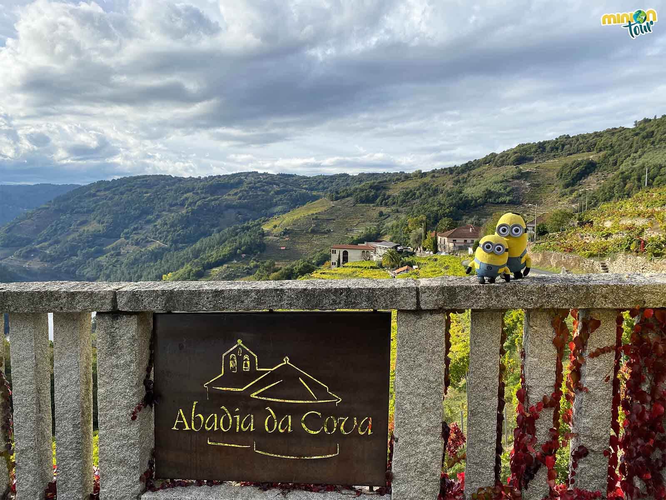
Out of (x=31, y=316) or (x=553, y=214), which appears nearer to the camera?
(x=31, y=316)

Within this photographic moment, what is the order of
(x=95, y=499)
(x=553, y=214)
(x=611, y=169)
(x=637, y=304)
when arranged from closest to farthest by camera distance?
(x=637, y=304) → (x=95, y=499) → (x=553, y=214) → (x=611, y=169)

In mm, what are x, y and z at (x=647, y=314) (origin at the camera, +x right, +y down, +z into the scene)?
(1918, 392, 2641)

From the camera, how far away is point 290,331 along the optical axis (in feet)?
9.87

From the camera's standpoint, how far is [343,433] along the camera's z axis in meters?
3.03

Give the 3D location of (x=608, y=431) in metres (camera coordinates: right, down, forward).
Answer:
(1.77, 1.16, 2.78)

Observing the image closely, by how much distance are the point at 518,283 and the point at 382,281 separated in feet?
2.84

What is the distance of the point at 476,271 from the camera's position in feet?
9.02

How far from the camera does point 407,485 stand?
2.89 metres

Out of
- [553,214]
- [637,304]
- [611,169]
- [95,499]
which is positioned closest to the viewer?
[637,304]

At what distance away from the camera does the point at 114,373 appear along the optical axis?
301 centimetres

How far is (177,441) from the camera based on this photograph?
3135 millimetres

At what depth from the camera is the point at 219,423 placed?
3080 millimetres

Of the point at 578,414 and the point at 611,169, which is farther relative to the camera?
the point at 611,169

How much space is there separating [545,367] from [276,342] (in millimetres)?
1788

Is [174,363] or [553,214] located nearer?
[174,363]

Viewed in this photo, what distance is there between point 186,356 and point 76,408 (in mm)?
854

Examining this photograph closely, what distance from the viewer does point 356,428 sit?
302 centimetres

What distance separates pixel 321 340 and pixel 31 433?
220cm

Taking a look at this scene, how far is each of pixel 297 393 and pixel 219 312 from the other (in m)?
0.79

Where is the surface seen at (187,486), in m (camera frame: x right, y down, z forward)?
(-1.04, 1.70, 3.11)

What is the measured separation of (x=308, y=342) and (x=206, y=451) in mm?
1100

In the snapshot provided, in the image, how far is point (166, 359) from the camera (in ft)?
10.2
